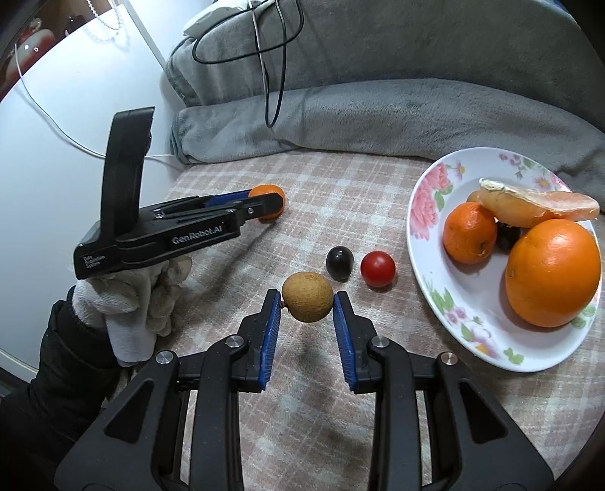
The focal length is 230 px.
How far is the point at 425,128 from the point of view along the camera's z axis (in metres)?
0.178

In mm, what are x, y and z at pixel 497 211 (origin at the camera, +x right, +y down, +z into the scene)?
(114, -16, 101)

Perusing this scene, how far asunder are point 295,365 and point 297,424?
0.044 metres

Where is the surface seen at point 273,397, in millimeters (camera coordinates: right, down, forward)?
(-21, 108, 132)

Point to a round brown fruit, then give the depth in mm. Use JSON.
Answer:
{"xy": [307, 297], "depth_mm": 110}

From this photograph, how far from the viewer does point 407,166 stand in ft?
0.691

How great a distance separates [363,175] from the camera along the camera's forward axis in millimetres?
222

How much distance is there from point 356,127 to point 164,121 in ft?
1.156

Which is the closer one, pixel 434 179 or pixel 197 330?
pixel 434 179

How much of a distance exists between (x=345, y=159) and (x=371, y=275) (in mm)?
149

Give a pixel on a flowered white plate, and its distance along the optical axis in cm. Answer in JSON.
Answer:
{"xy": [453, 301], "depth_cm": 10.9}

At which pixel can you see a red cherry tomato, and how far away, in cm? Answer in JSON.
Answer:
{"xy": [377, 269], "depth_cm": 14.2}

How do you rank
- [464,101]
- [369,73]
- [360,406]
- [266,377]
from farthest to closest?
[369,73]
[464,101]
[360,406]
[266,377]

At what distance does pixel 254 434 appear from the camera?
0.382 feet

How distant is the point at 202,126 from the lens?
1.071 ft

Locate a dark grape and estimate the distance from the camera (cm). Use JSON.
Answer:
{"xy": [340, 261], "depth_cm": 15.9}

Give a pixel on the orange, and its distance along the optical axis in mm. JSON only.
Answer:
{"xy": [269, 189], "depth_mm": 217}

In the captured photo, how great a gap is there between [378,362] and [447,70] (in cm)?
25.4

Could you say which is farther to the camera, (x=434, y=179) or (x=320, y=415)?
(x=434, y=179)

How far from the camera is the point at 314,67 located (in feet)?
0.728

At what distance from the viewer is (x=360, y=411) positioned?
0.111 metres

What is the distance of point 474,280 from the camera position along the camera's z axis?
4.97 inches
